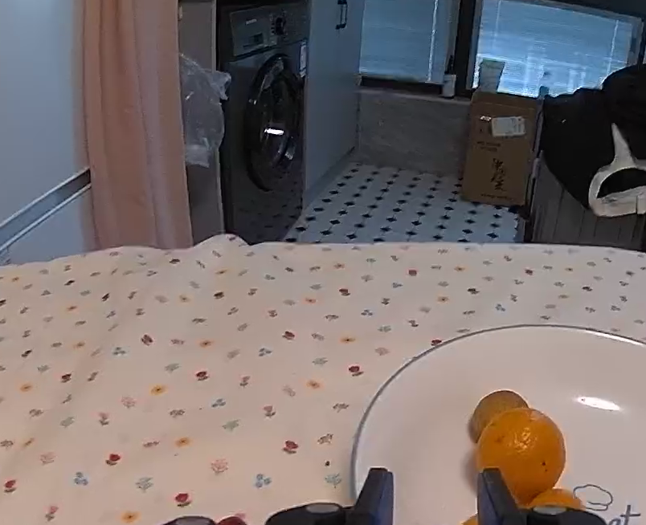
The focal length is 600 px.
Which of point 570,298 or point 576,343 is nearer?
point 576,343

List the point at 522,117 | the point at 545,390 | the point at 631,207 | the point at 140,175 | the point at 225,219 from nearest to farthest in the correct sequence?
the point at 545,390, the point at 631,207, the point at 140,175, the point at 225,219, the point at 522,117

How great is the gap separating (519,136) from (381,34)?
2.875ft

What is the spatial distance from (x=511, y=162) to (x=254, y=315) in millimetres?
2180

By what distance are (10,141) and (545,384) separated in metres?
0.935

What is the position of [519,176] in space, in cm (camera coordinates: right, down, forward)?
(79.4, -36.9, 235.8)

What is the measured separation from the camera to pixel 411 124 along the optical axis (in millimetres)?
2726

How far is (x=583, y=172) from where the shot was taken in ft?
3.486

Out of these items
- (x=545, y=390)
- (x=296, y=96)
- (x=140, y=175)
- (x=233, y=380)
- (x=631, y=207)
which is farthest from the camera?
(x=296, y=96)

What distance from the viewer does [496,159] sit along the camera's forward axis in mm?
2369

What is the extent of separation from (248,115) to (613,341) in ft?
5.072

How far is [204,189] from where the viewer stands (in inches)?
62.16

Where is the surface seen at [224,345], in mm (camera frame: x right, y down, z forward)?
(-59, 48, 352)

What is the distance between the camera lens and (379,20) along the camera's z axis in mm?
2676

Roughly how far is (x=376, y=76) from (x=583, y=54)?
978 mm

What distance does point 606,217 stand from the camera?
3.565 ft

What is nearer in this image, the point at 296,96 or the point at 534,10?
the point at 296,96

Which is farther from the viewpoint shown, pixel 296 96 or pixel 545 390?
pixel 296 96

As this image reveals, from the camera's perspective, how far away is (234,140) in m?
1.660

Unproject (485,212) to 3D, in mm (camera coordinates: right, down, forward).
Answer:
(655, -212, 2377)

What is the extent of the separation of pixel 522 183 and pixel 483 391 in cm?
224.8

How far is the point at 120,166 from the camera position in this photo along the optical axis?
115.2cm

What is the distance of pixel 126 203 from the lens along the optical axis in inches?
46.72
